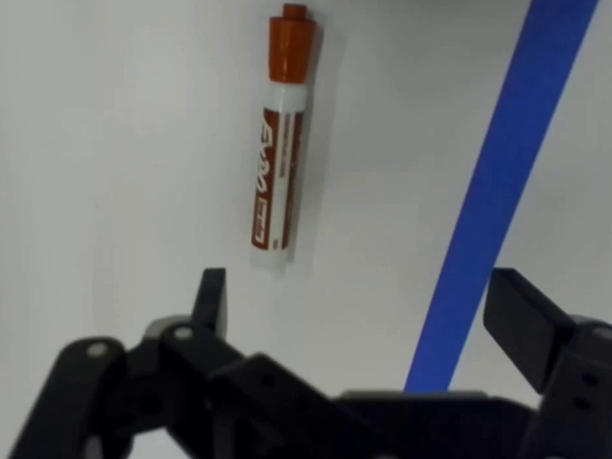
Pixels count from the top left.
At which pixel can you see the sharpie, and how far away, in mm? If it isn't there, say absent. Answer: column 280, row 171, 211 mm
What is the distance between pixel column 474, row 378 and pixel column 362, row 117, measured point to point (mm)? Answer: 160
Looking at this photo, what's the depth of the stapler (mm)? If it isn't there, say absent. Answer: absent
